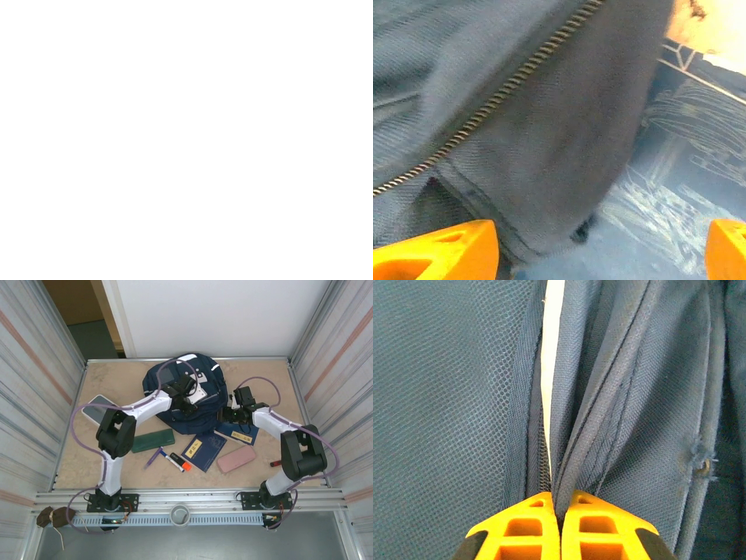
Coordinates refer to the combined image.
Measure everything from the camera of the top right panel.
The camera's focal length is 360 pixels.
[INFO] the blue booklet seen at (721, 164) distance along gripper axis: 3.7 cm
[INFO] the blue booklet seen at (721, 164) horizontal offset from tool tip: right: 4.2 cm
